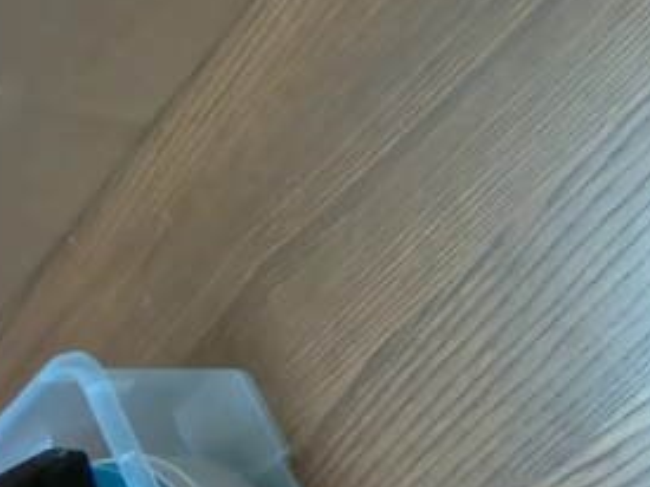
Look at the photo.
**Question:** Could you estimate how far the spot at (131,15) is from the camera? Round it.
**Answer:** Approximately 52 centimetres

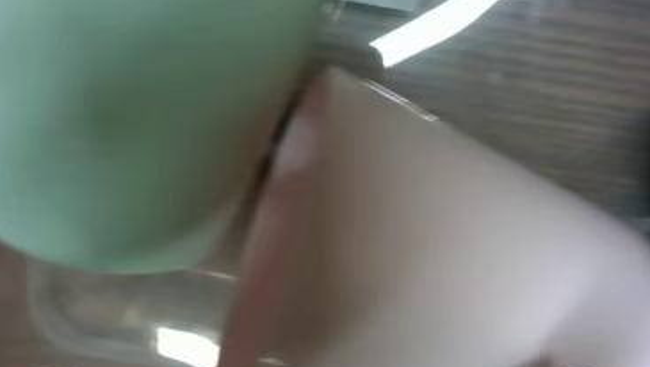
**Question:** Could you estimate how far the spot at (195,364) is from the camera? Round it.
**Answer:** Approximately 18 centimetres

